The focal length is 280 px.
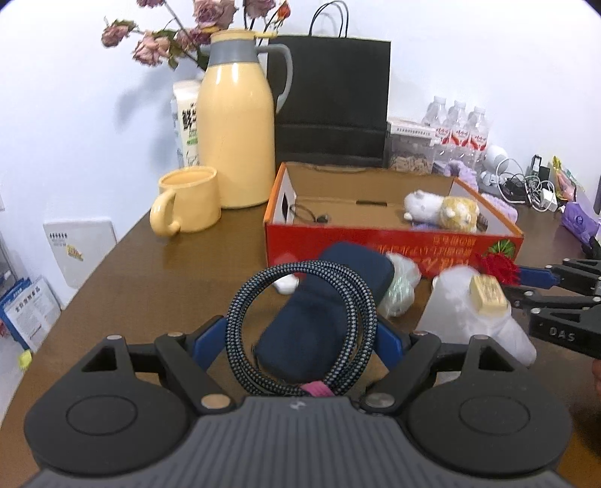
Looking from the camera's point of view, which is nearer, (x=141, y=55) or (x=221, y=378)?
(x=221, y=378)

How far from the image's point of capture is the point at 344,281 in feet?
0.478

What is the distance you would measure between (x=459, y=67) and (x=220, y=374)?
2.684 ft

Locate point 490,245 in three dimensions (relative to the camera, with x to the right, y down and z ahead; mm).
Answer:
(230, -6, 282)

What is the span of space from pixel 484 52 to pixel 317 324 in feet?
2.669

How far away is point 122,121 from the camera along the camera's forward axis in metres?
0.624

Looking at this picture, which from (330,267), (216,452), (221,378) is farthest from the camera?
(221,378)

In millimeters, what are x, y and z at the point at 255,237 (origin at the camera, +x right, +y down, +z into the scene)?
(-62, -18, 395)

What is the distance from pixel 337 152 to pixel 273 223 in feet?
1.178

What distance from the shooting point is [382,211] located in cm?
47.6

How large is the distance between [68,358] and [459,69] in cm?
93.4

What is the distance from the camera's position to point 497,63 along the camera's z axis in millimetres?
495

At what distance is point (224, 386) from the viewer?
199 millimetres

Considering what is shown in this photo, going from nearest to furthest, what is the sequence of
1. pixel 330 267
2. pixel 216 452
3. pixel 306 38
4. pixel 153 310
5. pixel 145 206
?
pixel 216 452
pixel 330 267
pixel 153 310
pixel 306 38
pixel 145 206

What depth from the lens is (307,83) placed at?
50.0 centimetres

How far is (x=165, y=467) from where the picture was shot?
0.035 meters

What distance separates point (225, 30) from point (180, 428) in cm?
49.6

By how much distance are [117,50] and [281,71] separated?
19.99 inches

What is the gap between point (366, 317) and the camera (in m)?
0.130

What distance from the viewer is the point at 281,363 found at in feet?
0.652

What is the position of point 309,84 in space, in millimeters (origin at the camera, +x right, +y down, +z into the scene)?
(21, -339, 502)

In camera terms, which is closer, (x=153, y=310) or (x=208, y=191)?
(x=153, y=310)

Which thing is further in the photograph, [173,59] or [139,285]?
[173,59]
